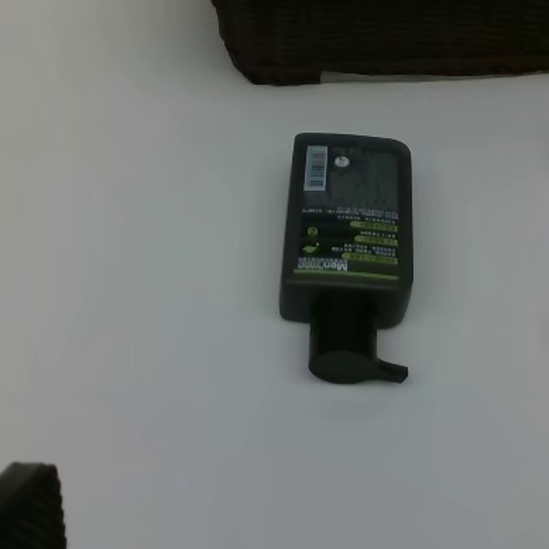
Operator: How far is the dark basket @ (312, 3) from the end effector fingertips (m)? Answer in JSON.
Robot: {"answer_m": 0.390}
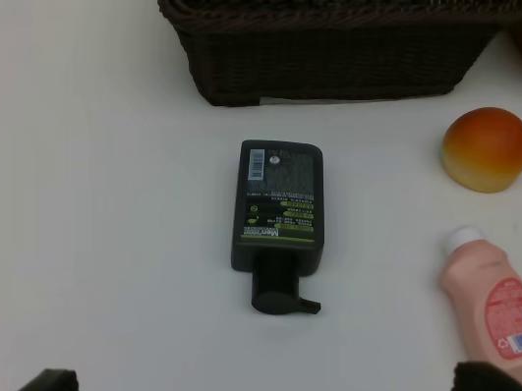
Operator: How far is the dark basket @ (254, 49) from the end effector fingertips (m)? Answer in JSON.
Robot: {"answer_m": 0.389}
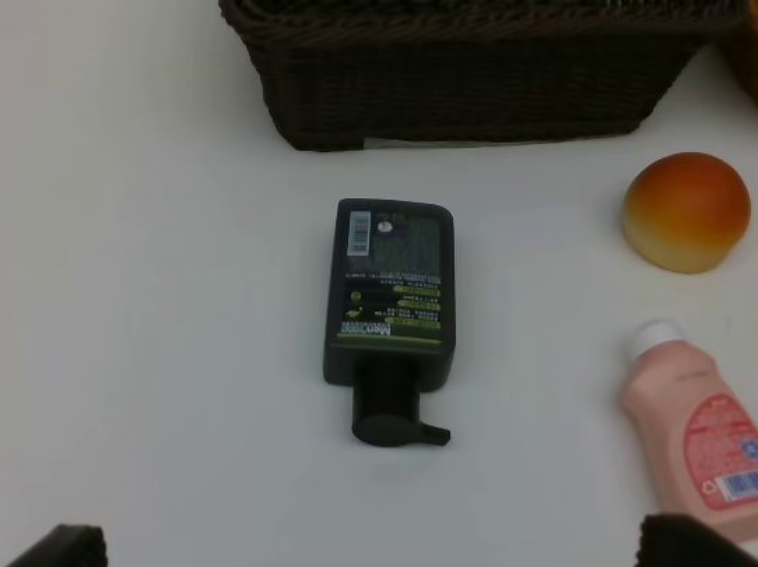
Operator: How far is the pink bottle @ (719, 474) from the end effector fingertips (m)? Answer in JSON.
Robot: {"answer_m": 0.298}
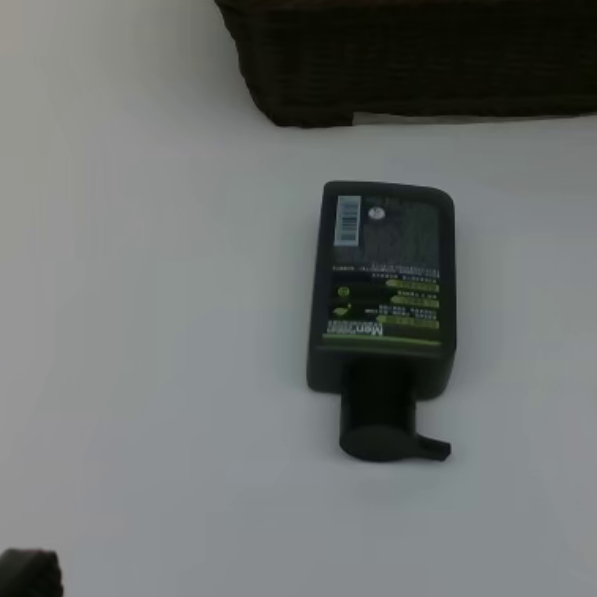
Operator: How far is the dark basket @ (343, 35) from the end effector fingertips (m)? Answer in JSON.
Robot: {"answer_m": 0.389}
